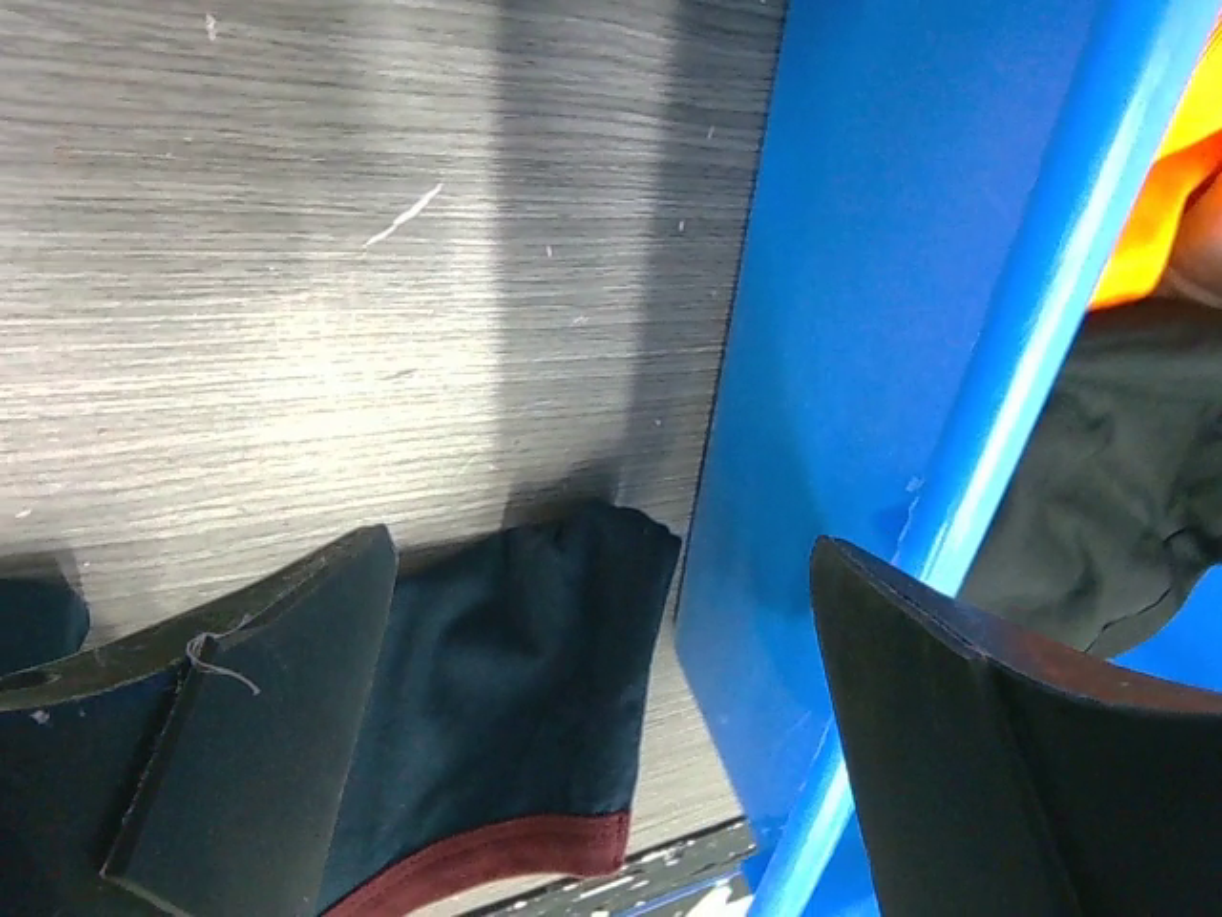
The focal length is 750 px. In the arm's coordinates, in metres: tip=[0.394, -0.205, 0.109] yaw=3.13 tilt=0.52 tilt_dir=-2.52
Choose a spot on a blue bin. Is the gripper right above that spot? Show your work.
Blue bin: at (961, 148)
Spot straight below the gripper: (469, 355)
Offset right in the picture ≈ 0.075 m
Offset up in the picture ≈ 0.070 m
Picture right, in the arm's axes = (cos(yaw), sin(yaw)) = (cos(3.13), sin(3.13)) = (-1.000, 0.012)
Picture up, in the arm's axes = (-sin(yaw), cos(yaw)) = (-0.012, -1.000)
Move = offset right * picture right + offset up * picture up = 0.075 * (-1.000, 0.012) + 0.070 * (-0.012, -1.000) = (-0.076, -0.069) m
New position = tip + move = (0.394, -0.205) + (-0.076, -0.069) = (0.318, -0.274) m
Length of the move = sqrt((-0.076)^2 + (-0.069)^2) = 0.103 m
Lined up (within 0.02 m)? 0.103 >= 0.02, so no
